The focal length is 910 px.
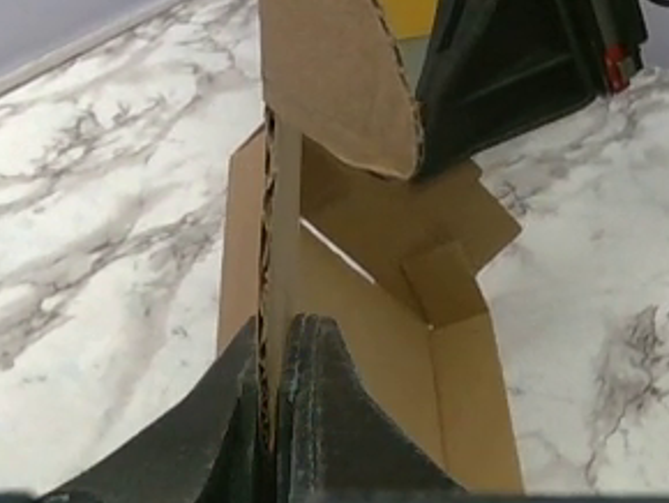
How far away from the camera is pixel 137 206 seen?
57.9 cm

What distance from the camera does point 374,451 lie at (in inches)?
3.49

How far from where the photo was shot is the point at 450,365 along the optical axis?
15.39 inches

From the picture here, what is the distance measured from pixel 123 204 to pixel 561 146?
0.306 meters

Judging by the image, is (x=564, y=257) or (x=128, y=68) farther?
(x=128, y=68)

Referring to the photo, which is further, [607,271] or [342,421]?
[607,271]

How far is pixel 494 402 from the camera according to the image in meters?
0.377

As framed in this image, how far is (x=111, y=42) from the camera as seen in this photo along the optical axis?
767mm

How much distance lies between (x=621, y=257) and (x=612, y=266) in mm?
11

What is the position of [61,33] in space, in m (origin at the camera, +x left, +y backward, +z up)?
(0.236, -0.773, 0.188)

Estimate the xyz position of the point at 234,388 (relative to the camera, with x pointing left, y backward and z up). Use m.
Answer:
(0.012, -0.109, -0.016)

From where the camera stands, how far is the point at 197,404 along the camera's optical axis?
0.342ft

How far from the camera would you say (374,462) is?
3.38 inches

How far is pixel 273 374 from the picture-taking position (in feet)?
0.378

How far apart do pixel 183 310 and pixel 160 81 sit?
0.271m

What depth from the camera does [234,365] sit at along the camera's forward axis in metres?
0.118

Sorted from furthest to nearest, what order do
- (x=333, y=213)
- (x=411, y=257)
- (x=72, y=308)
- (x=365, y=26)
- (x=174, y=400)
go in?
(x=72, y=308)
(x=174, y=400)
(x=411, y=257)
(x=333, y=213)
(x=365, y=26)

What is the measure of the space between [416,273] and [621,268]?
0.201m

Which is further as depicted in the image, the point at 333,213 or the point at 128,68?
the point at 128,68

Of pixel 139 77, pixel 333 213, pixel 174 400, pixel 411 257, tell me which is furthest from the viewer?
pixel 139 77

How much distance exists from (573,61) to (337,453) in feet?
0.979

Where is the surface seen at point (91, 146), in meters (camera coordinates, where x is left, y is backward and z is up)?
(0.171, -0.635, 0.074)

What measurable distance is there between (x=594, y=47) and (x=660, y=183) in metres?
0.289
